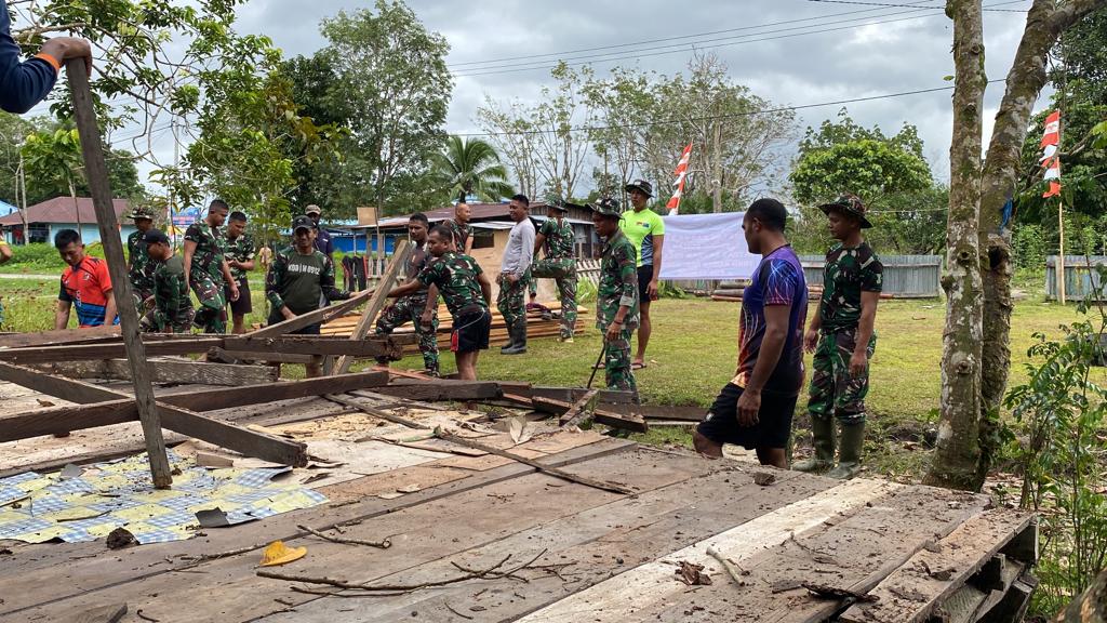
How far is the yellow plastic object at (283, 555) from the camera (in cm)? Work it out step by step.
Edges: (261, 556), (307, 550)
Actual size ≈ 14.9 cm
Size in the image = √((307 − 261)² + (556 − 550)²) = 46 px
Focal length ≈ 880 px
Depth = focal length × actual size / size in the image = 880 × 14.9 / 46 = 285.0 cm
